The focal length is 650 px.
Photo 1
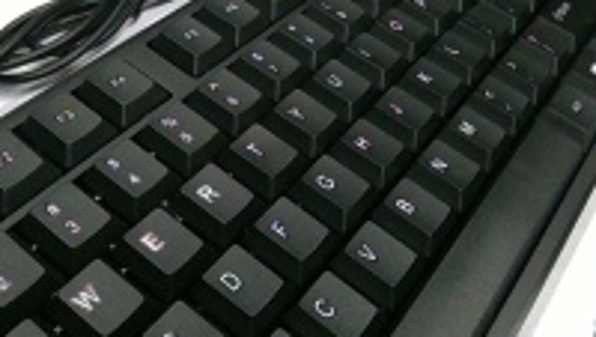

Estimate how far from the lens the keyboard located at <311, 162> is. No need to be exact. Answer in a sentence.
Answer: The distance between the lens and the keyboard located at <311, 162> is 0.17 m.
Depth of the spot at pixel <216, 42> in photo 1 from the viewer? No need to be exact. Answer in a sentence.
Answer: From the lens, the spot at pixel <216, 42> in photo 1 is about 0.19 m away.
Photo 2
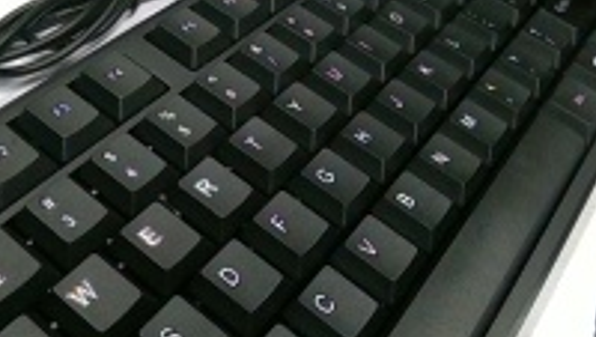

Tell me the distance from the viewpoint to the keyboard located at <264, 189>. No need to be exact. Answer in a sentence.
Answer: From where the picture was taken, the keyboard located at <264, 189> is about 0.16 m away.
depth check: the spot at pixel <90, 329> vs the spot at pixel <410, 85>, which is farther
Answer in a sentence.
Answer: Comparing how far the spot at pixel <90, 329> and the spot at pixel <410, 85> are from the camera, the farther is the spot at pixel <410, 85>.
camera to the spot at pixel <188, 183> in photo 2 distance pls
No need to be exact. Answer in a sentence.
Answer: Judging by eye, the spot at pixel <188, 183> in photo 2 is 0.15 m from the camera.
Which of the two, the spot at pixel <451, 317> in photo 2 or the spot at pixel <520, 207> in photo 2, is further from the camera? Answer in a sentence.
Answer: Checking the spot at pixel <451, 317> in photo 2 against the spot at pixel <520, 207> in photo 2, the farther from the camera turns out to be the spot at pixel <520, 207> in photo 2.
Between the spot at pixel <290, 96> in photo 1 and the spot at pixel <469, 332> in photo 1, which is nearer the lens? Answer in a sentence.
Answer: Of the two, the spot at pixel <469, 332> in photo 1 and the spot at pixel <290, 96> in photo 1, the one nearest the camera is the spot at pixel <469, 332> in photo 1.
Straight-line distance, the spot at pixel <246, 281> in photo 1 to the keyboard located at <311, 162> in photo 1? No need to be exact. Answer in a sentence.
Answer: The actual distance between the spot at pixel <246, 281> in photo 1 and the keyboard located at <311, 162> in photo 1 is close to 0.04 m.
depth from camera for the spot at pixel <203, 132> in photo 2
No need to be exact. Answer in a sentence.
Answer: The spot at pixel <203, 132> in photo 2 sits 0.16 m from the camera.
